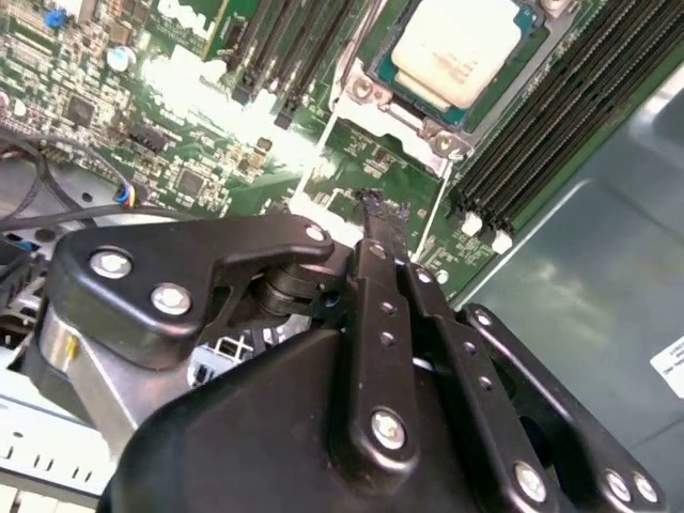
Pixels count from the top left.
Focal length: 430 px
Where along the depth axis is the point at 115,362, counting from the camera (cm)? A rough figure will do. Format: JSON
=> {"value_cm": 7}
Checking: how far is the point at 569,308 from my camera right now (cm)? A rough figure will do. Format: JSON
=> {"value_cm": 18}
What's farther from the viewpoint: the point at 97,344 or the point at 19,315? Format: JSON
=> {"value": "point at 19,315"}
